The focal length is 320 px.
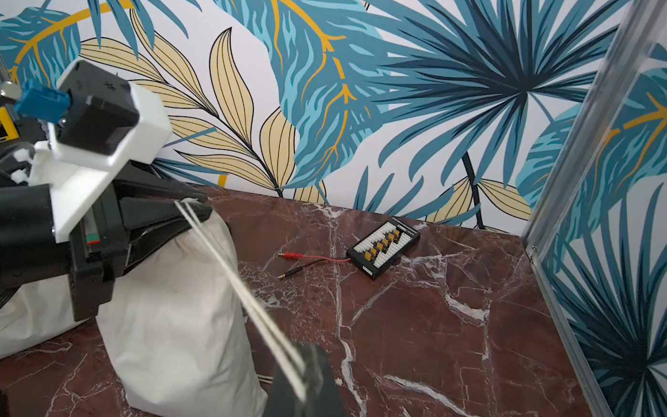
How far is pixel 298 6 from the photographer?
0.529 meters

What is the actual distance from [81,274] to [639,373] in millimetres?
641

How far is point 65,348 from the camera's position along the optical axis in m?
0.454

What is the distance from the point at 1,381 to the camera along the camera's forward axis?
0.416m

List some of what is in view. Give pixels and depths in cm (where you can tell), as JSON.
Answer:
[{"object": "black connector board", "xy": [383, 248], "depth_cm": 62.6}, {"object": "soil bag", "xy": [174, 322], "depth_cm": 28.4}, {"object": "white drawstring", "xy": [238, 288]}]

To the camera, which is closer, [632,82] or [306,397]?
[306,397]

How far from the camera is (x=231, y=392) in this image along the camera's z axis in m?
0.333

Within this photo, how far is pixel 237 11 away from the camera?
54.2 centimetres

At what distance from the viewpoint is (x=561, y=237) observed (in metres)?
0.664

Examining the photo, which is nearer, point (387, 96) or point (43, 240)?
point (43, 240)

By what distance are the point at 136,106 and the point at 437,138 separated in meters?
0.578

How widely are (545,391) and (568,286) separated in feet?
0.742

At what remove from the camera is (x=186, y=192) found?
24.9cm

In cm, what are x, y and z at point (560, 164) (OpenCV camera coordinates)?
(40.6, -7.8, 62.1)

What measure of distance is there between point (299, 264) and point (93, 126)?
0.485m

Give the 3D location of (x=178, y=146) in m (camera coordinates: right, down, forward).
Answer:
(-0.369, -0.138, 0.719)

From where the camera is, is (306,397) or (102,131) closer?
(306,397)

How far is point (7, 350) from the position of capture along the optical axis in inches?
16.48
